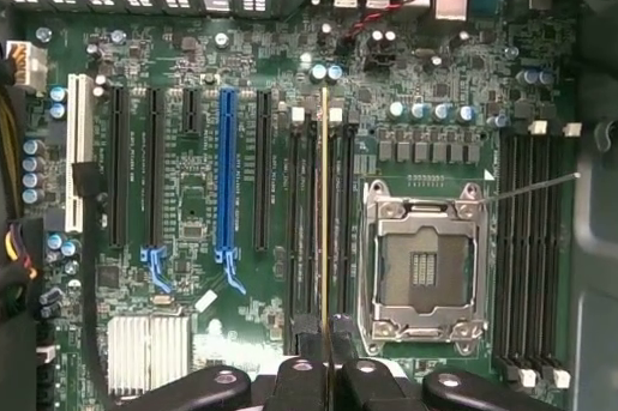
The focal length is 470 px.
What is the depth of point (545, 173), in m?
0.279
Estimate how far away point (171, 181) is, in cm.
27.2
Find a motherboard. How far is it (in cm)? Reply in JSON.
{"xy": [189, 216], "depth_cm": 27.3}
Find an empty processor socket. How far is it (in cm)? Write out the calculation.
Location: (425, 269)
Endpoints: (421, 340), (423, 199)
Size in pixels = sqrt((423 - 421)^2 + (340 - 199)^2) = 141 px
Actual size ≈ 8.3 cm
Distance = focal length * actual size / size in pixels = 470 * 8.3 / 141 = 27.7 cm
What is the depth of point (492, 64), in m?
0.280
